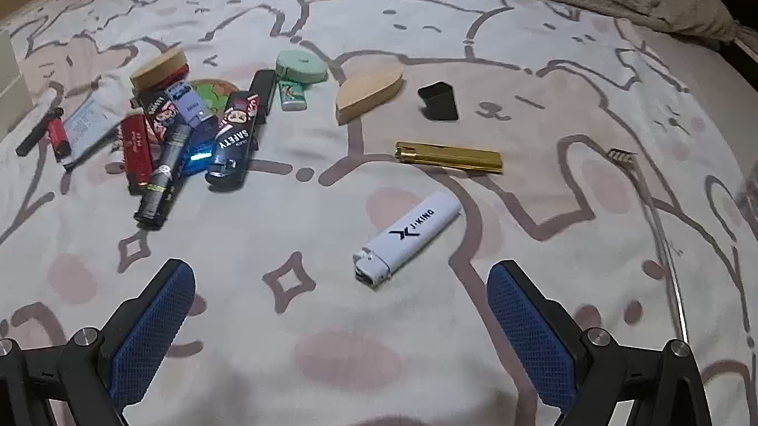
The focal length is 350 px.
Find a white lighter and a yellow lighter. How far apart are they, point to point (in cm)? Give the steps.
White lighter: at (381, 257), depth ≈ 17.6 cm
Yellow lighter: at (418, 153), depth ≈ 24.0 cm
Gap across the image ≈ 6.5 cm
Depth gap = 24.0 - 17.6 = 6.4 cm
Total distance = sqrt(gap across the image^2 + depth gap^2) = sqrt(6.5^2 + 6.4^2) = 9.1 cm
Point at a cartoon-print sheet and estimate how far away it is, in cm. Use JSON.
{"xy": [300, 386], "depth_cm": 13.1}
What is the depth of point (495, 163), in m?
0.232
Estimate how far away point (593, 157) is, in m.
0.242
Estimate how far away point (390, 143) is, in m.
0.258
